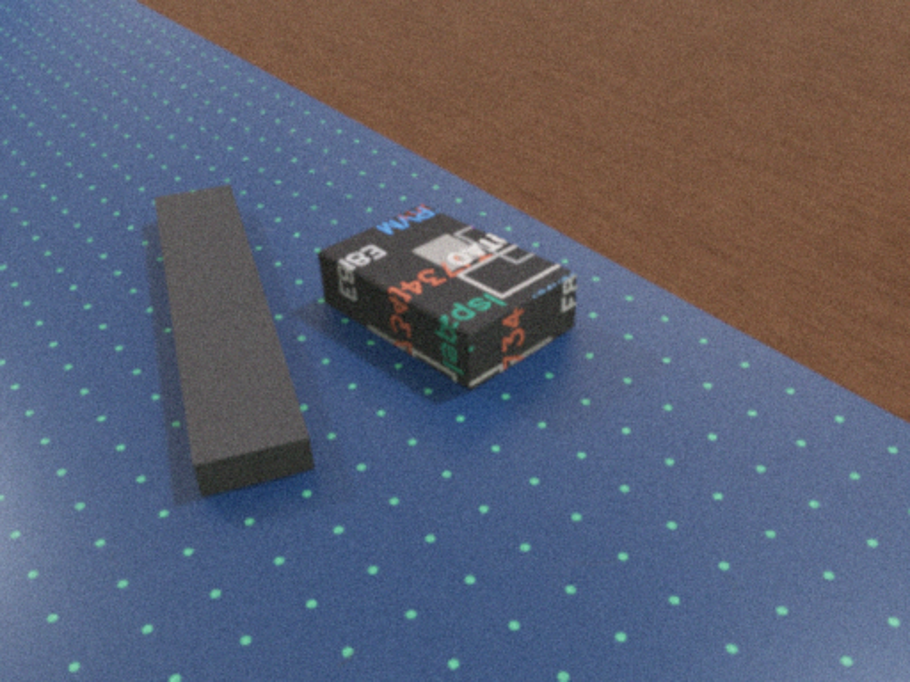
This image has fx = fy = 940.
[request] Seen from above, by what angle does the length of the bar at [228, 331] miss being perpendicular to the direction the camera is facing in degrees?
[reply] ~72°
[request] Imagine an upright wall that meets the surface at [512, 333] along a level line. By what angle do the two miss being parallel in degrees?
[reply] ~0°
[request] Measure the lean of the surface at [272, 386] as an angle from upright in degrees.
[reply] ~90°
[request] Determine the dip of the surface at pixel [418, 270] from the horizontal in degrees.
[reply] ~0°
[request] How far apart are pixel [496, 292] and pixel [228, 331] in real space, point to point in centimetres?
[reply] ~9 centimeters
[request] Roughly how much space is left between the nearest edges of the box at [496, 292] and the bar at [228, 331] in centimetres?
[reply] ~2 centimeters
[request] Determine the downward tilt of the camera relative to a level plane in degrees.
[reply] ~34°
